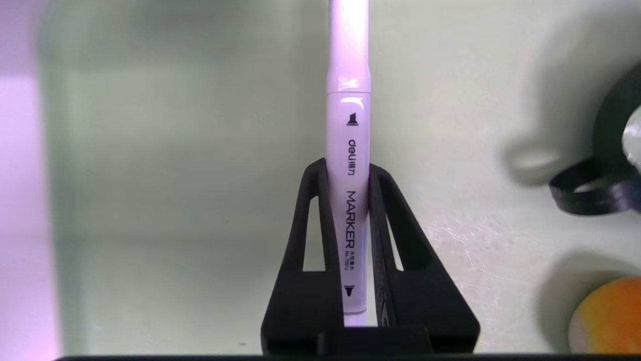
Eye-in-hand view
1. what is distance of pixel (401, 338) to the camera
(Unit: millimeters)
Around 68 mm.
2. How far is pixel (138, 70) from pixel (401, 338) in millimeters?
Around 165 mm.
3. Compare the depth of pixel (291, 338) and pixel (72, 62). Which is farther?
Pixel (72, 62).
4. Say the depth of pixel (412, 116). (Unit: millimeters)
Around 152 mm.
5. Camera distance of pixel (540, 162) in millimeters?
Around 150 mm.
